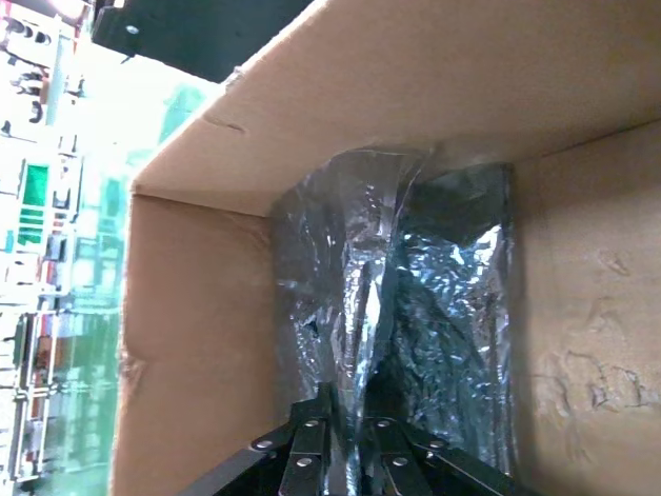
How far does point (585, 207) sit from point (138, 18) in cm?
42.3

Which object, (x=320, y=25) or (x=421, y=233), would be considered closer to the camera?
(x=320, y=25)

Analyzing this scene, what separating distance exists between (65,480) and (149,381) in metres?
5.96

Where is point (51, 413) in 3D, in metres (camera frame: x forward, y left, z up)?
(5.538, 3.803, -2.249)

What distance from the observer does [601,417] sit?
0.19m

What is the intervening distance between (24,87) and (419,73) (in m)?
4.98

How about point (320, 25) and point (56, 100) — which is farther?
point (56, 100)

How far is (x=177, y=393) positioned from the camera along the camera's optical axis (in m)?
0.25

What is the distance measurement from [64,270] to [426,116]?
6961 millimetres

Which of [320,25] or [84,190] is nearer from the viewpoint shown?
[320,25]

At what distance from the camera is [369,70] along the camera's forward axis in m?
0.14

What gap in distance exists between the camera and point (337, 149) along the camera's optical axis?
0.670ft

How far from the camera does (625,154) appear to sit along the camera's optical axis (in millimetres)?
193

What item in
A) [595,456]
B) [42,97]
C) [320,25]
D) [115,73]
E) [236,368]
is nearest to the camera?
[320,25]

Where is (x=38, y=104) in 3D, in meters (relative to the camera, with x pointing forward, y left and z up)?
(3.927, 2.833, 1.389)

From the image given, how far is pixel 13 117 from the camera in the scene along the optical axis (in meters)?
5.37

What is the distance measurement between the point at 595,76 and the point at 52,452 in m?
7.02

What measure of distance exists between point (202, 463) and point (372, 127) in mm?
223

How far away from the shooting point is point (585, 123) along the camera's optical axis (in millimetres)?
188

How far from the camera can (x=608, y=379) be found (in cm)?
18.9

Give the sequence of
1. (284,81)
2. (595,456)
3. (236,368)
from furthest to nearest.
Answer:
(236,368)
(595,456)
(284,81)

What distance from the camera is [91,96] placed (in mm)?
5662

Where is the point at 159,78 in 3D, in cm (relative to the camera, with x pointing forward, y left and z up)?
(364.6, 153.0, 151.6)
